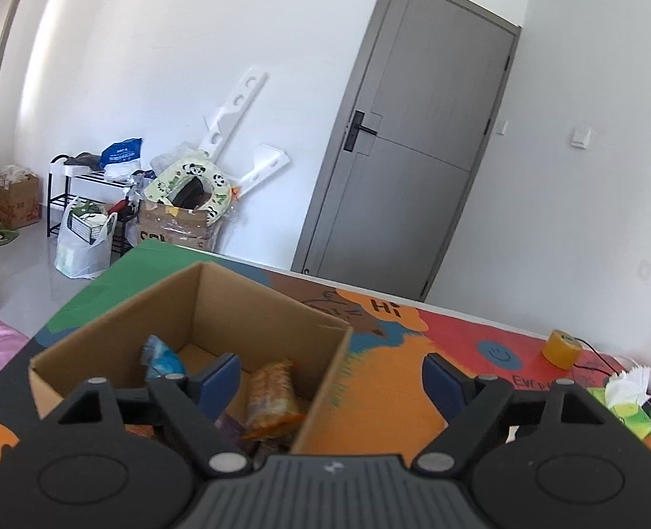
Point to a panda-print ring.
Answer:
[193, 184]

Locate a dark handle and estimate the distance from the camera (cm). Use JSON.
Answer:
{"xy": [355, 130], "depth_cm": 180.8}

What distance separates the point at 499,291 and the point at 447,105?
1.070 meters

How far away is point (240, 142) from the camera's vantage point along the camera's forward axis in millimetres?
1798

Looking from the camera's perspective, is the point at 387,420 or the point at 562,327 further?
the point at 562,327

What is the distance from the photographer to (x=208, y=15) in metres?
1.511

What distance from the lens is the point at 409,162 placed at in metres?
1.886

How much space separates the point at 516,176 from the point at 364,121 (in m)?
0.839

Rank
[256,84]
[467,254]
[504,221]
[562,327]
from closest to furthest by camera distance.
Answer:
1. [562,327]
2. [504,221]
3. [256,84]
4. [467,254]

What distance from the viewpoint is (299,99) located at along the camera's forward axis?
173.2 cm

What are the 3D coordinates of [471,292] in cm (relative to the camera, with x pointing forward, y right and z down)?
(168.2, 73.3, 14.0)

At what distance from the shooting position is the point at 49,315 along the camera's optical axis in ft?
3.959

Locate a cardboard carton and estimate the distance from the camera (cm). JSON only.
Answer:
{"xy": [179, 229], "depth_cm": 162.3}

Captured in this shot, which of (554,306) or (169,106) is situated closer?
(554,306)

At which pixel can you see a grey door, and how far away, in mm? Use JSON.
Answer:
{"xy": [412, 146], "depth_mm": 1850}

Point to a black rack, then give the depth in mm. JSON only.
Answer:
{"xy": [74, 184], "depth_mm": 1762}

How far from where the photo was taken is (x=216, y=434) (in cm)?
6.8

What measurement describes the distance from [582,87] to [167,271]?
5.241ft

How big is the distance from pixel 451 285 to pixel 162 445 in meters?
1.989

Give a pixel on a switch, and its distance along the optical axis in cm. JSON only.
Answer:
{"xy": [580, 136], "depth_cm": 105.1}

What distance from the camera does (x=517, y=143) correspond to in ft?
5.002

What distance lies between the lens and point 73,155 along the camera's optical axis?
1746 millimetres

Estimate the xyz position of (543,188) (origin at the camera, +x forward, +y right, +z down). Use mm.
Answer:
(1271, 914, -330)
